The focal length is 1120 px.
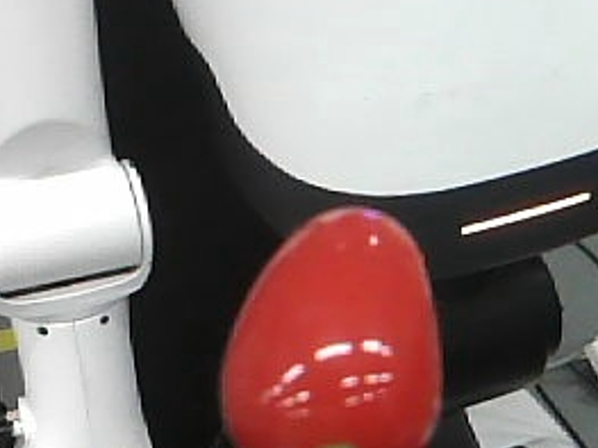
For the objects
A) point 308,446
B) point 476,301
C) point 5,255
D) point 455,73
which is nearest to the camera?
point 308,446

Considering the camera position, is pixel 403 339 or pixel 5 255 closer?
pixel 403 339

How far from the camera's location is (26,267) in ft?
1.975

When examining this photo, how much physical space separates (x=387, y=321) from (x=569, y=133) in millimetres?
492

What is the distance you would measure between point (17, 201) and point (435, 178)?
224 mm

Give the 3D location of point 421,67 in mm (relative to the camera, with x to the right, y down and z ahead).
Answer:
(58, -75, 535)

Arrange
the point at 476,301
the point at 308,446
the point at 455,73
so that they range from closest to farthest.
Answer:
the point at 308,446 → the point at 455,73 → the point at 476,301

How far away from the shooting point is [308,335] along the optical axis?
0.106 m

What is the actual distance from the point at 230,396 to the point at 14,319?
0.542 m

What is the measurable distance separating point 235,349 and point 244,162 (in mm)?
498

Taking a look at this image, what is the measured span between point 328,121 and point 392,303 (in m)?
0.449

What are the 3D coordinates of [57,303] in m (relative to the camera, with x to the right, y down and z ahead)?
(-0.137, 0.045, 0.625)

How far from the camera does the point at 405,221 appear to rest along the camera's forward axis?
577 mm

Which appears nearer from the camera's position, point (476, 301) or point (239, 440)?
point (239, 440)

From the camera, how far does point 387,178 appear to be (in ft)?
1.853

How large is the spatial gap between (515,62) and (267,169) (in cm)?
14.0

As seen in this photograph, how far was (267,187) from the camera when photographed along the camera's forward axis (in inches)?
23.55

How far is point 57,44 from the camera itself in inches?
22.56

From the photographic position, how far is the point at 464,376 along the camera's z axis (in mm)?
737

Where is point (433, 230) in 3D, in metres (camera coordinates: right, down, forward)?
(0.070, 0.004, 0.584)

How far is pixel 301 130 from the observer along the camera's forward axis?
56.4 centimetres

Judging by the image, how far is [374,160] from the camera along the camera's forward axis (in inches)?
22.05
